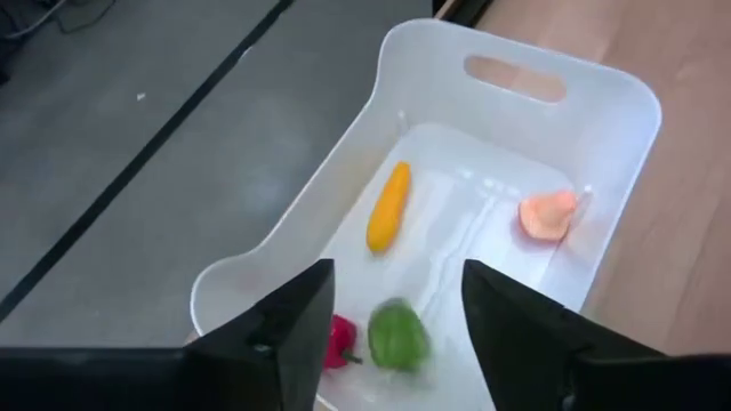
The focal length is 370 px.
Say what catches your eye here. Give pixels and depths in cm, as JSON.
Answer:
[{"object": "white bin", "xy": [618, 97], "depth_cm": 17.2}]

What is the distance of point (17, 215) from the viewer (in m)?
1.409

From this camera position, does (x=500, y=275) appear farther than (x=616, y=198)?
No

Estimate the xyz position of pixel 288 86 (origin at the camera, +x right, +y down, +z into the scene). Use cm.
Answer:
(-31.1, -47.6, 142.8)

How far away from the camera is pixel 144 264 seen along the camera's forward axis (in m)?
1.217

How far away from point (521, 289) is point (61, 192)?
1.813 metres

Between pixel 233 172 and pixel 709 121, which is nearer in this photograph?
pixel 709 121

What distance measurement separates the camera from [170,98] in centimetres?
153.0

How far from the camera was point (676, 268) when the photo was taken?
0.664 ft

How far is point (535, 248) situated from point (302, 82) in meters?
1.357

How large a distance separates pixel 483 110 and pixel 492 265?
9.7cm

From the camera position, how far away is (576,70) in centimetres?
17.7

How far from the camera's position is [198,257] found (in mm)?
1187

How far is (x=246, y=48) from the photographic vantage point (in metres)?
1.576

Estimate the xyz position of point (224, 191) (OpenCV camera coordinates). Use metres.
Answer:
(-0.499, -0.062, 1.276)

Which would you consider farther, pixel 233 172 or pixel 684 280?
pixel 233 172

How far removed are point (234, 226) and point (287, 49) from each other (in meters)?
0.783

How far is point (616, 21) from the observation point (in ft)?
0.927
